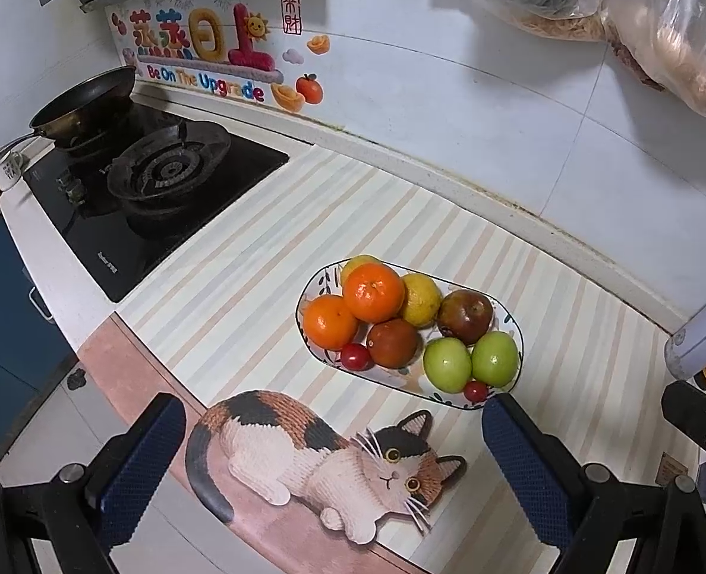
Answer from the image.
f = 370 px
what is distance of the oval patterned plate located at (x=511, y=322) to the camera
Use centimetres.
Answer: About 42.8 cm
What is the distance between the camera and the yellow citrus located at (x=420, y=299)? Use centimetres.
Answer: About 40.1 cm
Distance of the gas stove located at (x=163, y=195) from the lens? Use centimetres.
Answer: About 51.7 cm
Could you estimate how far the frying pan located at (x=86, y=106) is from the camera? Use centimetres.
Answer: About 57.5 cm
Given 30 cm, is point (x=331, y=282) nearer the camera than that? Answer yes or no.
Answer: No
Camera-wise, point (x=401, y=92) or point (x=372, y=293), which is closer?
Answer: Point (x=372, y=293)
